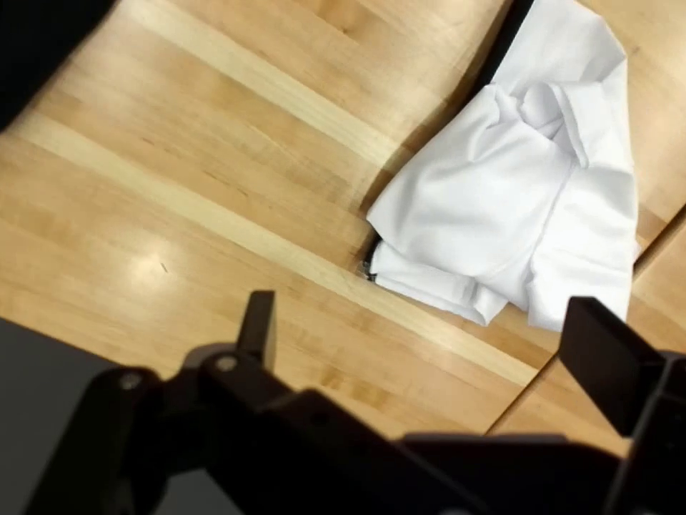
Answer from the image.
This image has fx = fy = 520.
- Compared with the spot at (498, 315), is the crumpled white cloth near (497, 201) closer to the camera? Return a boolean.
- true
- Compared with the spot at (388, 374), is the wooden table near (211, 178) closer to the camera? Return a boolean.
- true
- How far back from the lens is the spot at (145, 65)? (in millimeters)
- Around 420 millimeters.
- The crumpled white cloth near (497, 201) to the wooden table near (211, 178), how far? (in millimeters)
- About 257 millimeters, straight-line.
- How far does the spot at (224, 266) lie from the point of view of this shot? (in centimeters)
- 50.3 centimeters or so.
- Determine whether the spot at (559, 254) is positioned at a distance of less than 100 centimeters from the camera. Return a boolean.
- true
